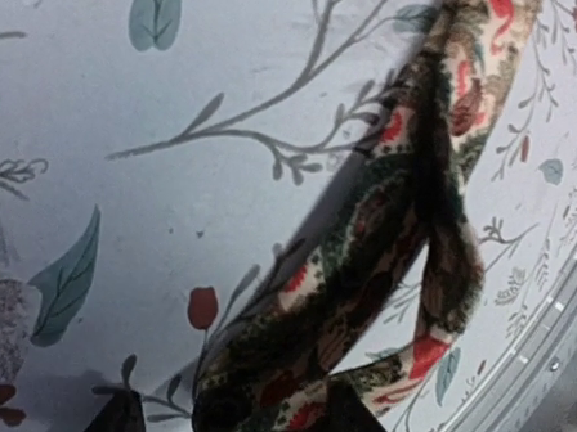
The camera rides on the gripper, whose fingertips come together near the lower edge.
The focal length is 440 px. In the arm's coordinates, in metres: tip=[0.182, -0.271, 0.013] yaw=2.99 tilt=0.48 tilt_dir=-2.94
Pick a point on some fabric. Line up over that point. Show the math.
Fabric: pixel (262, 387)
Where the gripper would land: (227, 401)
Offset right in the picture ≈ 0.009 m
Offset up in the picture ≈ 0.002 m
Picture right, in the arm's axes = (cos(yaw), sin(yaw)) = (cos(2.99), sin(2.99)) = (-0.989, 0.151)
Picture up, in the arm's axes = (-sin(yaw), cos(yaw)) = (-0.151, -0.989)
Move = offset right × picture right + offset up × picture up = 0.009 × (-0.989, 0.151) + 0.002 × (-0.151, -0.989) = (-0.009, -0.001) m
Goal = tip + move = (0.182, -0.271) + (-0.009, -0.001) = (0.173, -0.272) m
Length of the move = √((-0.009)² + (-0.001)²) = 0.009 m
Lined up to begin with (within 0.02 m)? 0.009 < 0.02, so yes
